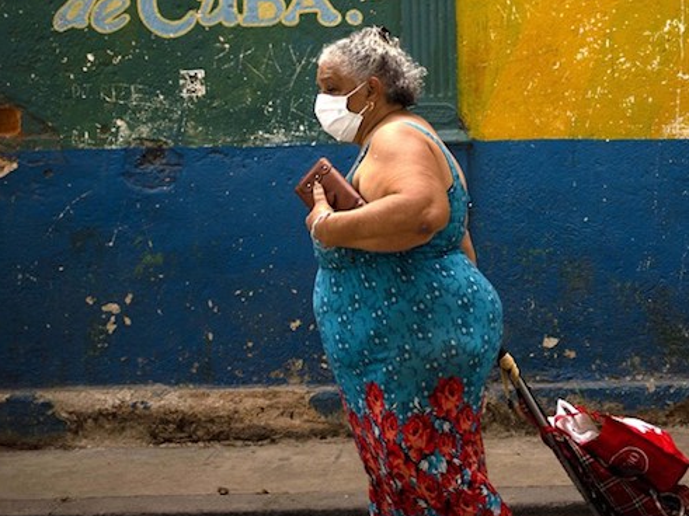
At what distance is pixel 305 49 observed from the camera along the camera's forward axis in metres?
7.75

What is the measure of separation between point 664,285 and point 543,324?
59 cm

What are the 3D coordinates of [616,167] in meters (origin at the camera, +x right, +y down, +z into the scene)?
(1.27, -0.42, 7.60)

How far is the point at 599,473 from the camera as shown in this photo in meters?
4.87

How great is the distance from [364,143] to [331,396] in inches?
118

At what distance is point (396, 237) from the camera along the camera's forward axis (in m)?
4.45

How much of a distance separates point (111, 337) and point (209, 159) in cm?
96

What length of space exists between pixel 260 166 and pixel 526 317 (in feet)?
4.72

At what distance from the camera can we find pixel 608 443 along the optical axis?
4.87 m

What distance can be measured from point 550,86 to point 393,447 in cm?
346

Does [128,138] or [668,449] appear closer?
[668,449]

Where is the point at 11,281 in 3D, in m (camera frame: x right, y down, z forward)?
(-1.56, 0.11, 7.89)

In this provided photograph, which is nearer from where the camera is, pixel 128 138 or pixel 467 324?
pixel 467 324

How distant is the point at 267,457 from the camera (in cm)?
737

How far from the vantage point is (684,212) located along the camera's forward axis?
299 inches

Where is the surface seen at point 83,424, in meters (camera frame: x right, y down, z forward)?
(-1.21, 0.77, 7.78)

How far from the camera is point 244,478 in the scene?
6.94m

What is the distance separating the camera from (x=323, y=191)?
4.59m

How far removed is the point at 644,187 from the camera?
24.9 ft

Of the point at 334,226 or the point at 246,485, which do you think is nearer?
the point at 334,226

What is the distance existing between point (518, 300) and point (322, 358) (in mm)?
958
